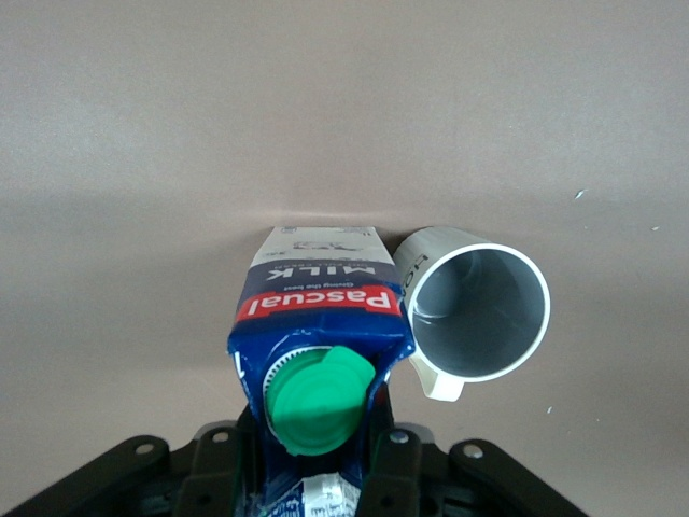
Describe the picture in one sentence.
A black gripper is around a blue and white Pascual milk carton with a green cap, next to a white mug on a plain beige-grey surface.
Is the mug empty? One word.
Yes
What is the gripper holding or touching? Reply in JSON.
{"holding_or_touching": "milk carton"}
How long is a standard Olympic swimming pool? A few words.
50 metres long
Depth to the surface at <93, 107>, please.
Roughly 28.9 cm
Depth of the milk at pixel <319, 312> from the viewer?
Roughly 14.0 cm
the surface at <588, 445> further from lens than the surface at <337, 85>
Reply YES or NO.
YES
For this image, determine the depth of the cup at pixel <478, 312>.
Roughly 30.2 cm
